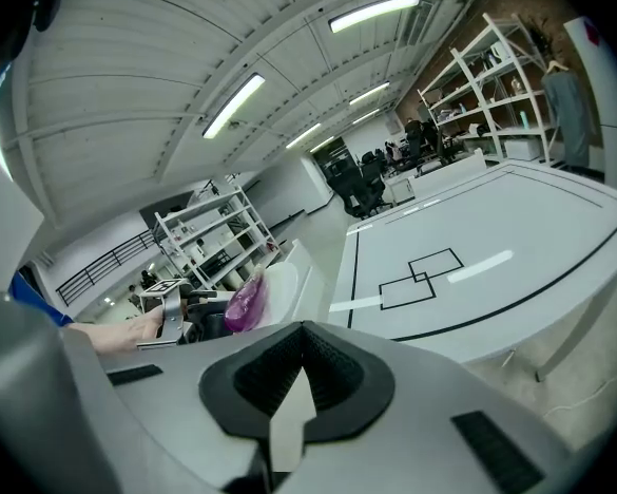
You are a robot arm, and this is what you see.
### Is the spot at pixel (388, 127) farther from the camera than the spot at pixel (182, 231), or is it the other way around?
The spot at pixel (388, 127).

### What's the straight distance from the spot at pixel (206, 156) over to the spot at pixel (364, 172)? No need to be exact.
3.6 m.

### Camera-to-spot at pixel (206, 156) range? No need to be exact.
3.0 m.

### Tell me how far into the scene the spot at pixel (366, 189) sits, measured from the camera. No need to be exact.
2.0 m.

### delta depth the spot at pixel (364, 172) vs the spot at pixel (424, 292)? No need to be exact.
2.7 m.

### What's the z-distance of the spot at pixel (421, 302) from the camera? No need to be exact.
0.2 m.

